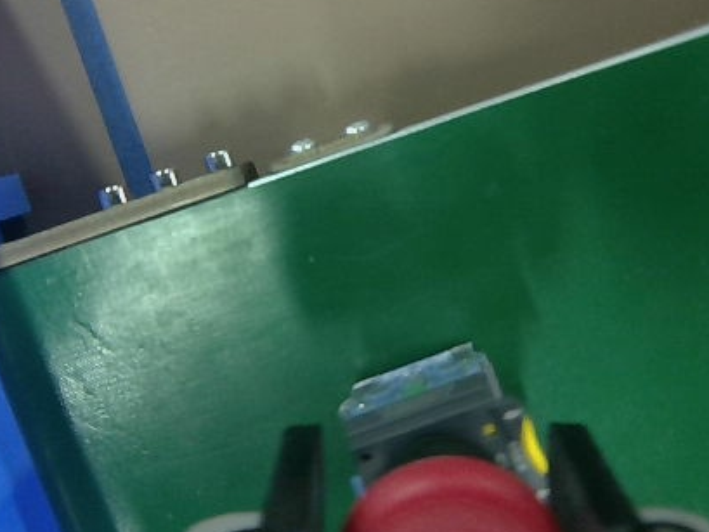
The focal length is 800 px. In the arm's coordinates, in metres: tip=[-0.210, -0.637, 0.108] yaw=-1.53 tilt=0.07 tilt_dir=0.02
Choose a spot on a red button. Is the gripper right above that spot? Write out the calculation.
Red button: pixel (448, 527)
Spot straight below the gripper: (432, 473)
Error right in the image ≈ 0.000 m
Error up in the image ≈ 0.005 m (measured in the arm's xy plane; from this camera angle, the point appears below the landing spot)
Image right, in the arm's axes = (cos(yaw), sin(yaw)) = (cos(-1.53), sin(-1.53)) = (0.041, -0.999)
Image up, in the arm's axes = (-sin(yaw), cos(yaw)) = (0.999, 0.041)
Move = error right * image right + error up * image up = 0.000 * (0.041, -0.999) + 0.005 * (0.999, 0.041) = (0.005, 0.000) m
New position = tip + move = (-0.210, -0.637) + (0.005, 0.000) = (-0.205, -0.637) m
Length of the move = sqrt(0.005^2 + 0.000^2) = 0.005 m
Lined up (within 0.02 m)? 0.005 < 0.02, so yes
